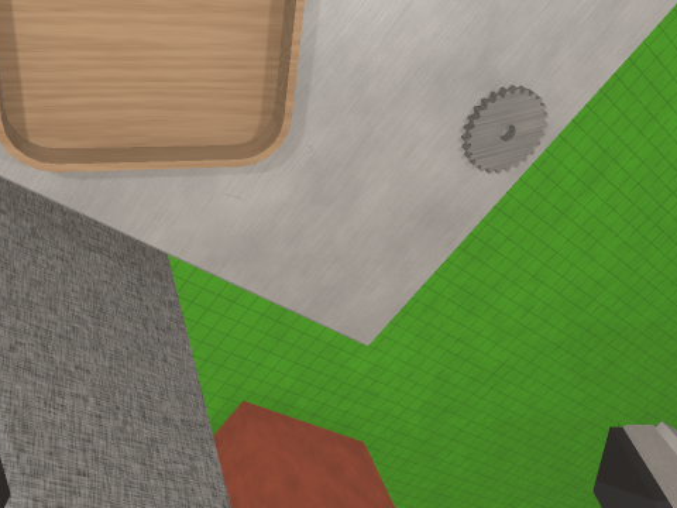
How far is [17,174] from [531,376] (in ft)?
5.66

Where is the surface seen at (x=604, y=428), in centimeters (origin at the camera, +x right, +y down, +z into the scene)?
(83.9, 55.1, 216.8)

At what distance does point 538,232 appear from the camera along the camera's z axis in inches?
62.03

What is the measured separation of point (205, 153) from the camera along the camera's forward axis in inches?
14.45

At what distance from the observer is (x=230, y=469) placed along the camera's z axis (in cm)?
148.0

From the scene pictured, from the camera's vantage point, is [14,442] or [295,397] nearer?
[14,442]

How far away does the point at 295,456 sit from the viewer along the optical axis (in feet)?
4.96

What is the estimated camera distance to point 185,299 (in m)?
1.34

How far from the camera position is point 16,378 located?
1.713ft

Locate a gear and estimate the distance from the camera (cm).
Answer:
(491, 123), 42.9 cm

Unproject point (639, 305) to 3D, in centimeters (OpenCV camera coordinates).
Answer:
(81.6, 14.0, 186.6)

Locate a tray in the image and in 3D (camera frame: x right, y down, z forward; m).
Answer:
(140, 81), at (-0.103, -0.090, 0.343)

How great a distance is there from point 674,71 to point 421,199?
123.6 cm

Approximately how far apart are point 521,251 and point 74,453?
4.161 feet

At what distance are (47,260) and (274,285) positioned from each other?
0.35 m

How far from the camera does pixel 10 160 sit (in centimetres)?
34.5

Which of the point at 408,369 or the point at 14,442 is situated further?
the point at 408,369

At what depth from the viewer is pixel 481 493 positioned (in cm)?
214.2
